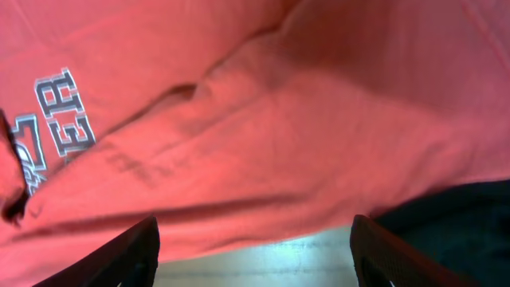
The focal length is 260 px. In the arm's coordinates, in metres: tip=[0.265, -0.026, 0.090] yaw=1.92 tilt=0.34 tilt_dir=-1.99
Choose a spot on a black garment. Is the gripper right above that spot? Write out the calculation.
Black garment: pixel (467, 211)
Where the gripper would land: (287, 163)
Offset right in the image ≈ 0.113 m
Offset up in the image ≈ -0.019 m
Image right, in the arm's axes = (cos(yaw), sin(yaw)) = (cos(1.92), sin(1.92)) = (-0.342, 0.940)
Image up, in the arm's axes = (-sin(yaw), cos(yaw)) = (-0.940, -0.342)
Move = offset right × image right + offset up × image up = 0.113 × (-0.342, 0.940) + (-0.019) × (-0.940, -0.342) = (-0.021, 0.113) m
New position = tip + move = (0.265, -0.026) + (-0.021, 0.113) = (0.244, 0.087) m
Distance to move = √((-0.021)² + 0.113²) = 0.115 m
Lined up (within 0.02 m)? 0.115 ≥ 0.02, so no
